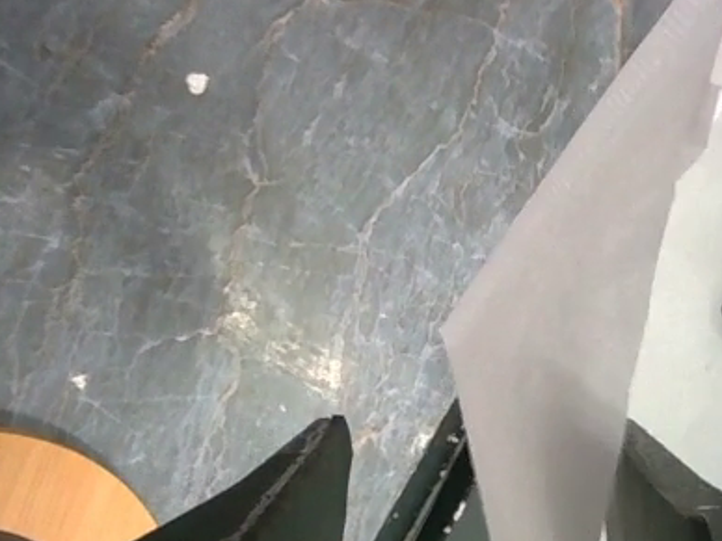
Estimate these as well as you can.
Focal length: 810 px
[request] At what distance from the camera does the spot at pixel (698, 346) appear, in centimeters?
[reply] That's 13.5 cm.
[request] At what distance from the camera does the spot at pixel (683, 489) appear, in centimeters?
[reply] I'd say 9.5 cm.
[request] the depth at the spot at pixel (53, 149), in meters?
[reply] 0.245 m, roughly.
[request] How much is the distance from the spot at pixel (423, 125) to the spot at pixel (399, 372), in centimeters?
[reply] Roughly 9.5 cm.
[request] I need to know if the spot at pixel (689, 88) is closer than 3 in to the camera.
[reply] nope
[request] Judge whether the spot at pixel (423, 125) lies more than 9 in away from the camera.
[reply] yep
